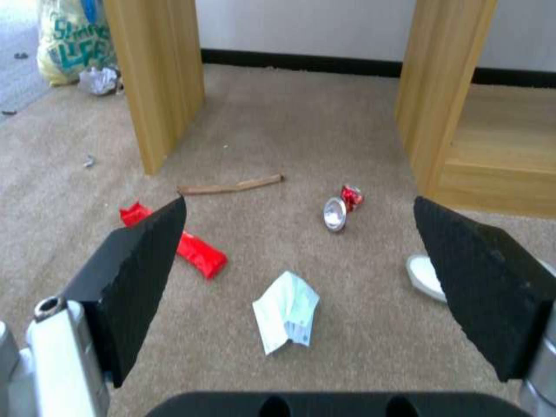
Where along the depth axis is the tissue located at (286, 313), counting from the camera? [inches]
Looks like 16.8 inches.

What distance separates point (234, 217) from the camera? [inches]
Estimated at 24.7 inches.

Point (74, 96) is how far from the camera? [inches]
Roughly 39.8 inches.

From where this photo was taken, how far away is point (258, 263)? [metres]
Close to 0.549 metres.

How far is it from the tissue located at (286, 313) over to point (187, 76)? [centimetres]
~67.3 centimetres

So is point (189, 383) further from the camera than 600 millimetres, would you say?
No

